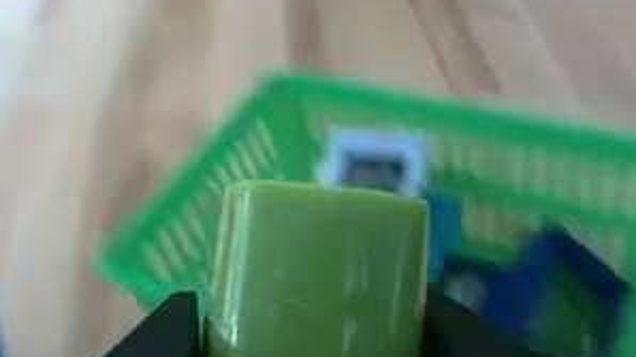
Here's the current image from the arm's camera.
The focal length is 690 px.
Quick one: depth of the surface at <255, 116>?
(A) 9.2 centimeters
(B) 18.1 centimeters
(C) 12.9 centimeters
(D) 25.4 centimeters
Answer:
(D)
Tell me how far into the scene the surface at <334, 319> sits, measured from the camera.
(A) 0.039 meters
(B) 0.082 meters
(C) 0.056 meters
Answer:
(B)
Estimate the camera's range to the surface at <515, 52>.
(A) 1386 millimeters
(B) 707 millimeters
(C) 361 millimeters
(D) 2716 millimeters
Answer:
(C)
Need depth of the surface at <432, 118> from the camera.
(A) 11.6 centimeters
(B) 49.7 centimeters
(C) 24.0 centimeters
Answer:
(C)
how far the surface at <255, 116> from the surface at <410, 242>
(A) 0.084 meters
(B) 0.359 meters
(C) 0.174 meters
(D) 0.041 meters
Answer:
(C)
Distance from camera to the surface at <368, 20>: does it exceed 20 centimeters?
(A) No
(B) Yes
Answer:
(B)
